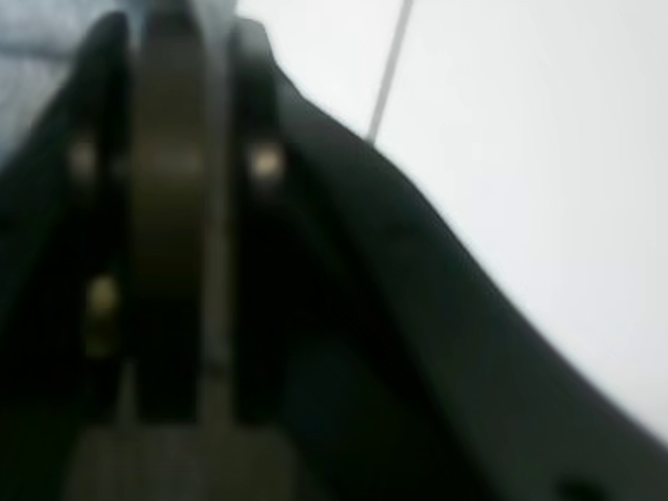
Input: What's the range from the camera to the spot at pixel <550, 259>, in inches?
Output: About 6.8 inches.
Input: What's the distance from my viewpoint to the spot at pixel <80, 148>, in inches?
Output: About 3.6 inches.
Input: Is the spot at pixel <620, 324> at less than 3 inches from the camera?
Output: No.
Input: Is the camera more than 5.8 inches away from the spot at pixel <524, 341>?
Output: No.
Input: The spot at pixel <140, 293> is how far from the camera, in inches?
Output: About 3.6 inches.
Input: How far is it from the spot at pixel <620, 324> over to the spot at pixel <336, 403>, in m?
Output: About 0.100 metres.
